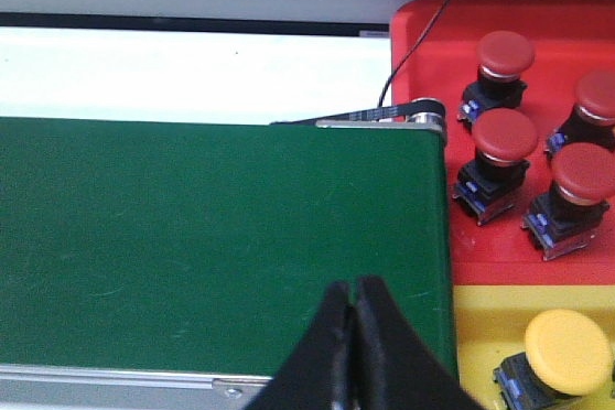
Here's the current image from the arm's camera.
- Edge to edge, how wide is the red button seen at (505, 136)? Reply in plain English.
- My estimate is 35 millimetres.
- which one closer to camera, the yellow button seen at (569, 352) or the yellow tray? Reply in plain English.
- It looks like the yellow button is nearer.
